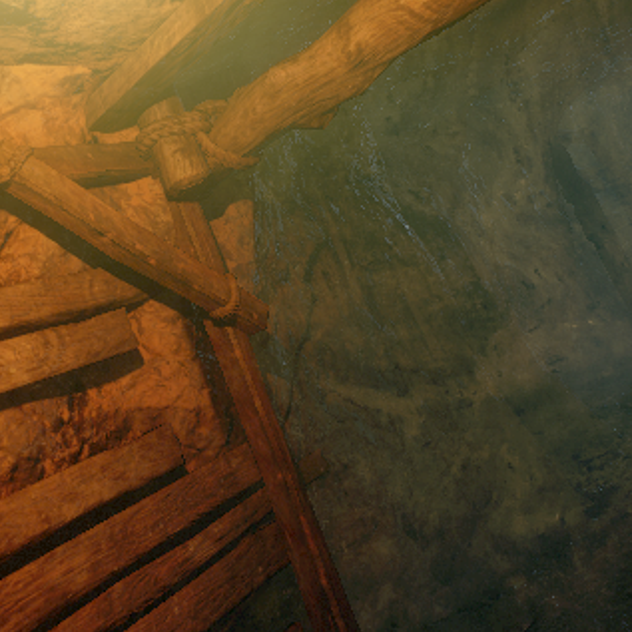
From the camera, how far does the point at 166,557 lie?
3.49m

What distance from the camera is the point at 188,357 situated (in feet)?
13.6

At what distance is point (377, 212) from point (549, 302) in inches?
191

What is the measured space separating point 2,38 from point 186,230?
1592 mm

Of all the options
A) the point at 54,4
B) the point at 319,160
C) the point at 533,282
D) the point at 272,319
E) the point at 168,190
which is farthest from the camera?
the point at 533,282

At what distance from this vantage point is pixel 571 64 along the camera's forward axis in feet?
29.8

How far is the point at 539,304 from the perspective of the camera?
10.5 metres

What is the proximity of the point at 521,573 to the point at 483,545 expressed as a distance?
33 centimetres

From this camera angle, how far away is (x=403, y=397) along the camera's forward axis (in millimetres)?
6482

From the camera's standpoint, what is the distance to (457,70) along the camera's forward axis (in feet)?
22.4

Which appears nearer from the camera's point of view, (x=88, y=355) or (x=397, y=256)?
(x=88, y=355)

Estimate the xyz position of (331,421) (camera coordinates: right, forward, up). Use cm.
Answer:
(8, 571, -85)

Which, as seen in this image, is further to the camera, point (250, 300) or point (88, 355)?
point (250, 300)

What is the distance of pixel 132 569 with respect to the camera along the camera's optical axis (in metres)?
3.86

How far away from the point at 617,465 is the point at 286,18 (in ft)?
19.9

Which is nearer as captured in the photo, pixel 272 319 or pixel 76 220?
pixel 76 220

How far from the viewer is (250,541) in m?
3.97

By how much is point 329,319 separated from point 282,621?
237 centimetres

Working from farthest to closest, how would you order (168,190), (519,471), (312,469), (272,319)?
(519,471)
(272,319)
(312,469)
(168,190)

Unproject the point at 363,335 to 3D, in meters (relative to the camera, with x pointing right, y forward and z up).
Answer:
(0.39, 6.18, -0.14)

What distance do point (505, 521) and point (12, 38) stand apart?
576cm

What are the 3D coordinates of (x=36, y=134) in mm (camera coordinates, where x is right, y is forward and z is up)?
(-1581, 3303, 1028)

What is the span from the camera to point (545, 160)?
11.1 m
